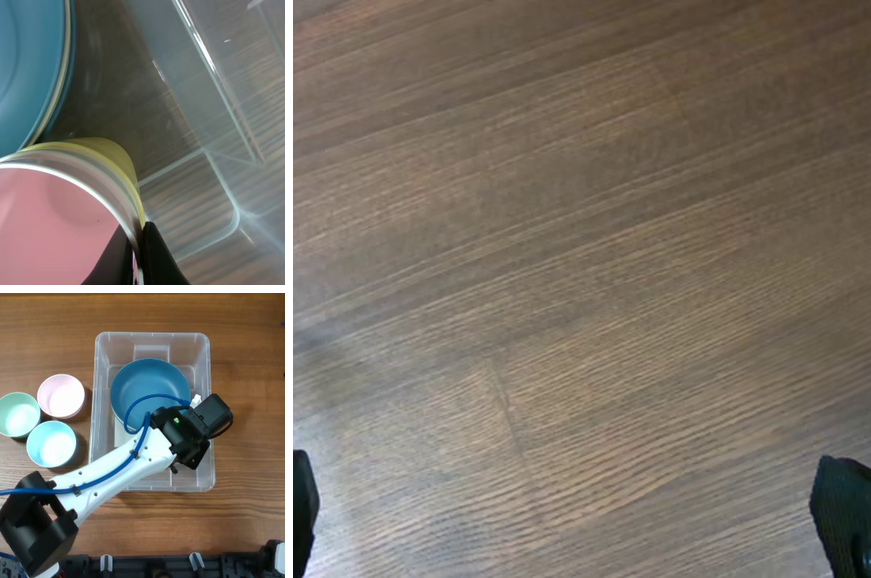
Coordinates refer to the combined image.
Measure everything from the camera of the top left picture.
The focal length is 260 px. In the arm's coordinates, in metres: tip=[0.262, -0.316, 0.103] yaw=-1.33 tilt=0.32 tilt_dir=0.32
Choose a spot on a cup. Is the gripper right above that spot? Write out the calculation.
Cup: pixel (21, 222)
Spot straight below the gripper: (142, 166)
Gap right in the image ≈ -0.062 m
Gap up in the image ≈ -0.012 m
Image right, in the arm's axes = (cos(yaw), sin(yaw)) = (cos(-1.33), sin(-1.33)) = (0.238, -0.971)
Image up, in the arm's axes = (-sin(yaw), cos(yaw)) = (0.971, 0.238)
Move = gap right × image right + gap up × image up = -0.062 × (0.238, -0.971) + (-0.012) × (0.971, 0.238) = (-0.026, 0.057) m
Target = tip + move = (0.262, -0.316) + (-0.026, 0.057) = (0.236, -0.259) m
Distance to move = √((-0.026)² + 0.057²) = 0.063 m
Lined up (within 0.02 m)? 0.063 ≥ 0.02, so no
